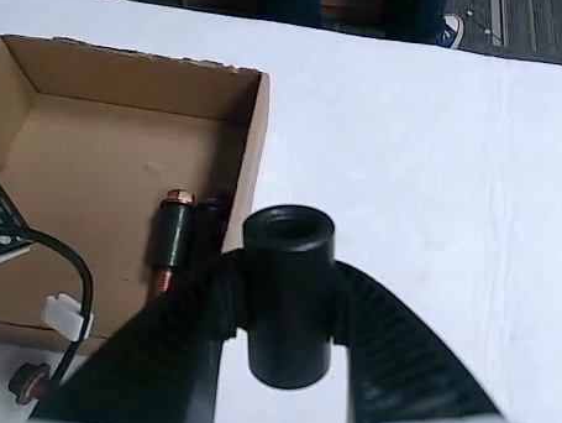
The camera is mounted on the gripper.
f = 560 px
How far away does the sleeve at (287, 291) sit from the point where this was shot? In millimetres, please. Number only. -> 124
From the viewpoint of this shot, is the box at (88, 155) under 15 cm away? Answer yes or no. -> No
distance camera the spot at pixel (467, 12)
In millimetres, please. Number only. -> 1316
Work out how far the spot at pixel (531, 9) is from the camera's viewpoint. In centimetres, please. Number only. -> 132.3
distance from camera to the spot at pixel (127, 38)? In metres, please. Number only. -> 0.375
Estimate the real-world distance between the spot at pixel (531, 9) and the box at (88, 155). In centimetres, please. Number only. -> 130.9
